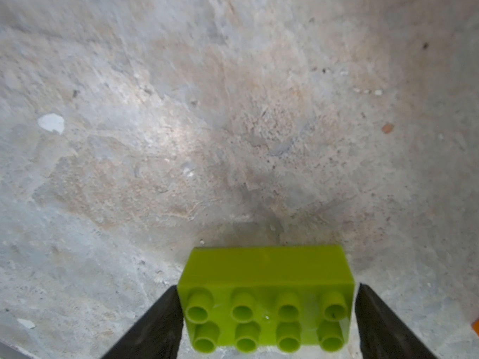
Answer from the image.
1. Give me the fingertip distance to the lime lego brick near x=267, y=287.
1.5 cm
